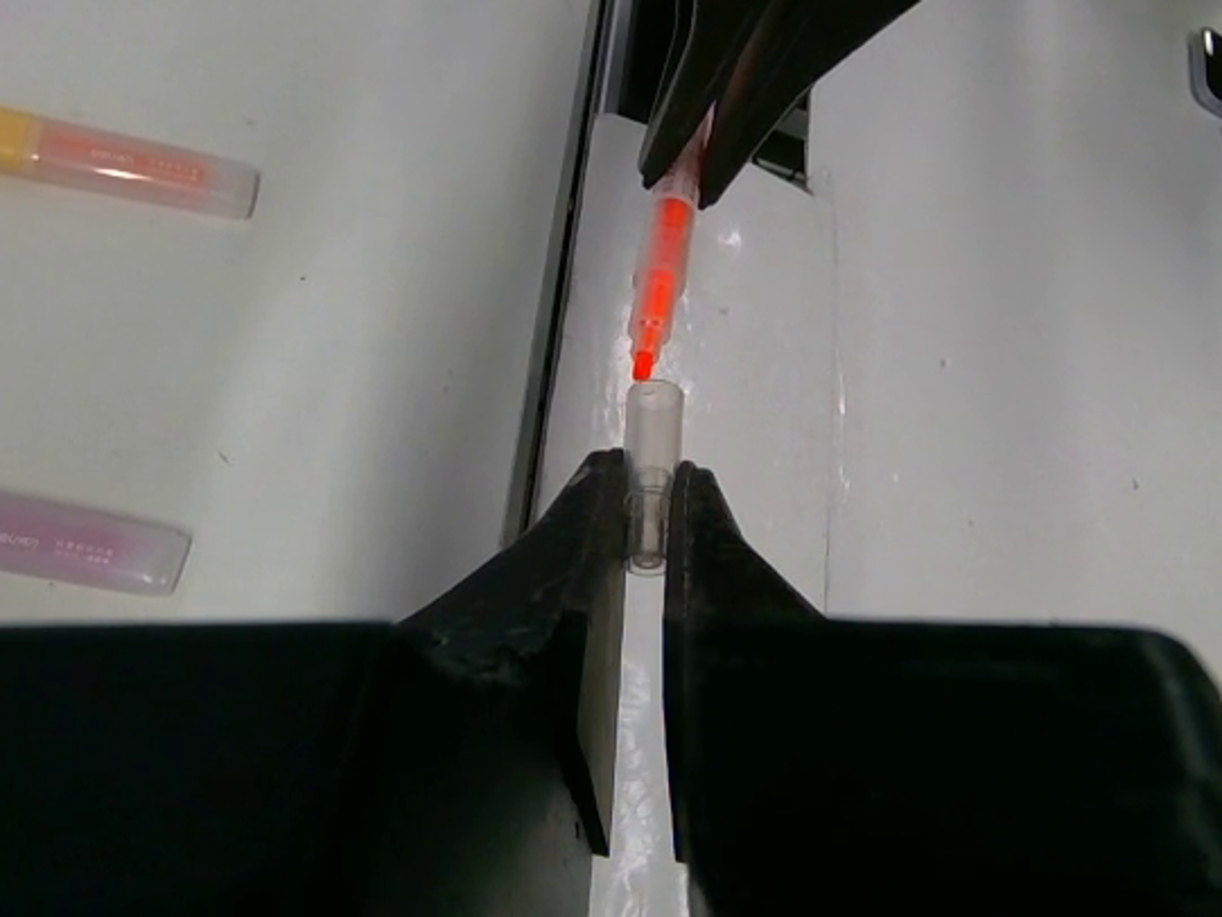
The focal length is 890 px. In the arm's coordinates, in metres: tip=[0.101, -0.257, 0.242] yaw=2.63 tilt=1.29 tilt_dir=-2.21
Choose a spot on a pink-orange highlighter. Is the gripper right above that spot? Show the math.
Pink-orange highlighter: at (16, 143)
Where the gripper would land: (434, 623)
Gap right in the image ≈ -0.172 m
Gap up in the image ≈ 0.159 m
Image right, in the arm's axes = (cos(yaw), sin(yaw)) = (cos(2.63), sin(2.63)) = (-0.872, 0.490)
Image up, in the arm's axes = (-sin(yaw), cos(yaw)) = (-0.490, -0.872)
Move = gap right × image right + gap up × image up = -0.172 × (-0.872, 0.490) + 0.159 × (-0.490, -0.872) = (0.072, -0.223) m
New position = tip + move = (0.101, -0.257) + (0.072, -0.223) = (0.173, -0.480) m
Length of the move = √(0.072² + (-0.223)²) = 0.234 m
Lined up (within 0.02 m)? 0.234 ≥ 0.02, so no
